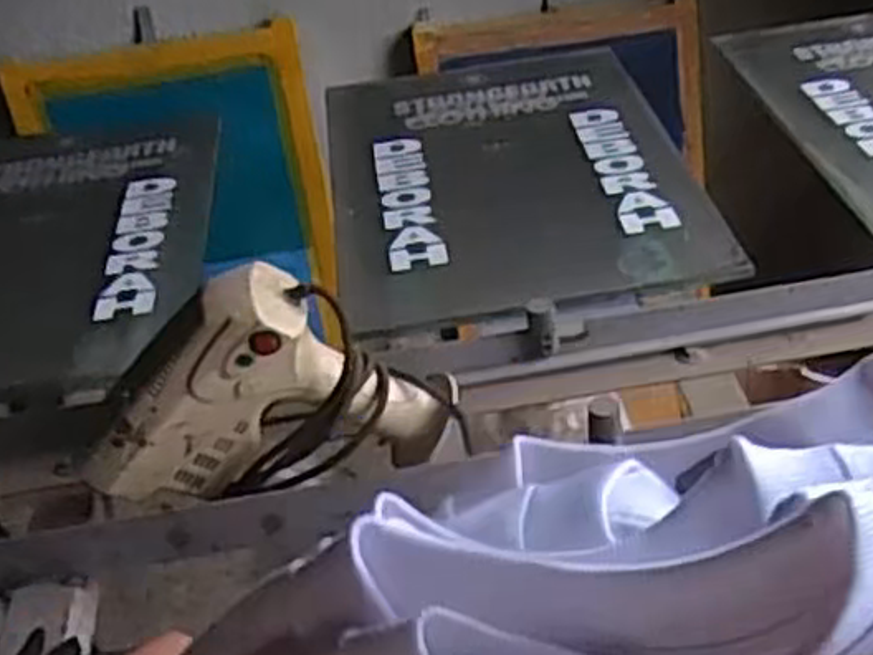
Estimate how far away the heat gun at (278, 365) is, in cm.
88.7
